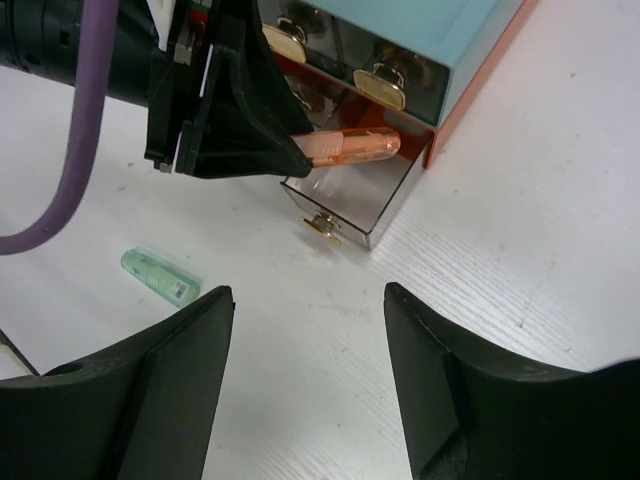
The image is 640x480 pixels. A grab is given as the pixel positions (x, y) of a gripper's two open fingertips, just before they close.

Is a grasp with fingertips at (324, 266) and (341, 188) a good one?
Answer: Yes

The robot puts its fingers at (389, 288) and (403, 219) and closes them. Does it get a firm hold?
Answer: No

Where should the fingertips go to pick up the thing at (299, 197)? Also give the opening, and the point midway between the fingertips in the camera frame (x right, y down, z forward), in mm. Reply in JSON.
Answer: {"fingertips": [[314, 247], [334, 202]], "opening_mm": 40, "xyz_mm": [2, -15, 320]}

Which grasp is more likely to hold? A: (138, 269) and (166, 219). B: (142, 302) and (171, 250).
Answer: B

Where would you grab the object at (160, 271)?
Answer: [[147, 306], [183, 254]]

